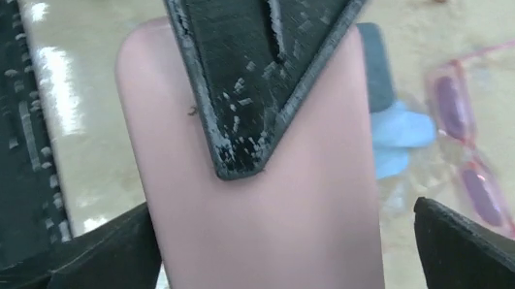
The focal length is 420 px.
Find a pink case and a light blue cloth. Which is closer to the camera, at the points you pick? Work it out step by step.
Pink case: at (271, 242), depth ≈ 12.5 cm
Light blue cloth: at (402, 129), depth ≈ 33.4 cm
Comparison: 12.5 < 33.4
Closer: pink case
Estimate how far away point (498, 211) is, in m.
0.359
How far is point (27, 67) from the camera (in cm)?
28.6
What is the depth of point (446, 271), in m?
0.119
